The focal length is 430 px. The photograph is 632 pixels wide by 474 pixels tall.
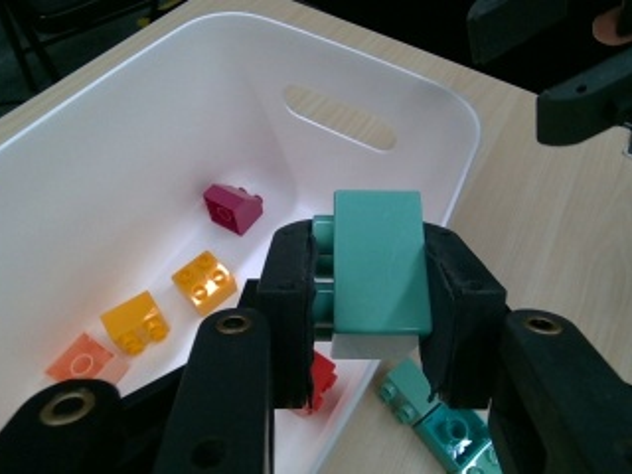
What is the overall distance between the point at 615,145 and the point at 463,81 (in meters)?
0.168

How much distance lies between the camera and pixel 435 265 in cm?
7.6

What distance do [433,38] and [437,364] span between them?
3.008 ft

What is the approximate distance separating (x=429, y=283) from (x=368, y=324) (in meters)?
0.014

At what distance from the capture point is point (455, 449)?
0.249 m

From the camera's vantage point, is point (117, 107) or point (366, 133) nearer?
point (117, 107)

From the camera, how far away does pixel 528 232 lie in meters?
0.362

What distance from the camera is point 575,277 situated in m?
0.339

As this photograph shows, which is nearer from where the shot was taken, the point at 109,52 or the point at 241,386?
the point at 241,386

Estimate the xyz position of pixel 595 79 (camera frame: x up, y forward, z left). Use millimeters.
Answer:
(47, 126, -84)

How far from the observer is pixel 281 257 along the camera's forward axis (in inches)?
2.97

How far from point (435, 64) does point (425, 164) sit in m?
0.280

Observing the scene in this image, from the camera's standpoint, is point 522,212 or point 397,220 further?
point 522,212

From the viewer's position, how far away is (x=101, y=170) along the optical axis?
0.244 m

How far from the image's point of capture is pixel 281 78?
0.917 ft

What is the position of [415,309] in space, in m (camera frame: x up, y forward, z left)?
(-0.013, 0.078, -0.018)

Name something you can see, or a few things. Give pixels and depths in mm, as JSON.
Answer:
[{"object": "red brick", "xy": [322, 380], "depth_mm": 255}, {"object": "magenta brick", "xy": [234, 208], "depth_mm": 316}, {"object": "teal brick", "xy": [380, 261], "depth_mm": 83}]

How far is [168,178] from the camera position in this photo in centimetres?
29.7
